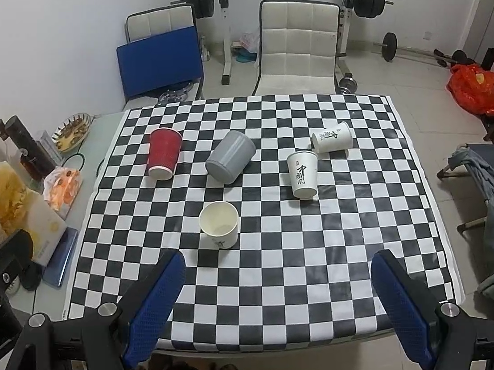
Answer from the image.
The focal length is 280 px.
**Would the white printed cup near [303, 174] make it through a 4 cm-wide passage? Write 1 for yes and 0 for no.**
0

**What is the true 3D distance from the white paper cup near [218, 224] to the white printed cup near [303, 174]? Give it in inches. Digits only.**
8

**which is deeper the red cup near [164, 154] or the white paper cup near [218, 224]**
red cup

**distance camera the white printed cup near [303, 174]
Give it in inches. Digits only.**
24

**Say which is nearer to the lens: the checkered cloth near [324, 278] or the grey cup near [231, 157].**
checkered cloth

